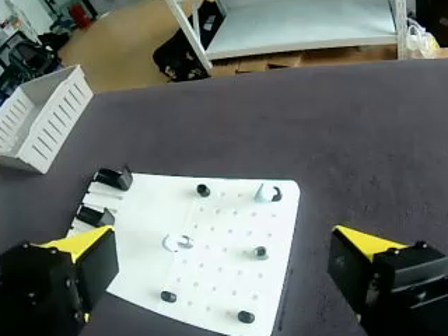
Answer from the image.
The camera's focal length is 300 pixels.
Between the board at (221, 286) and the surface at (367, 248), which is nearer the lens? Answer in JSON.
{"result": "surface at (367, 248)"}
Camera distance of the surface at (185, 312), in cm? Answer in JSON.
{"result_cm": 25.8}
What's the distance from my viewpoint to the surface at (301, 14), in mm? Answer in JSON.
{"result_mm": 1516}
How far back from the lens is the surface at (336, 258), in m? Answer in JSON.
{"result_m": 0.101}
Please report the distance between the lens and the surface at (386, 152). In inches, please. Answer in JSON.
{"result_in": 10.6}
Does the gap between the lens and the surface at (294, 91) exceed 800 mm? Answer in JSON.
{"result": false}
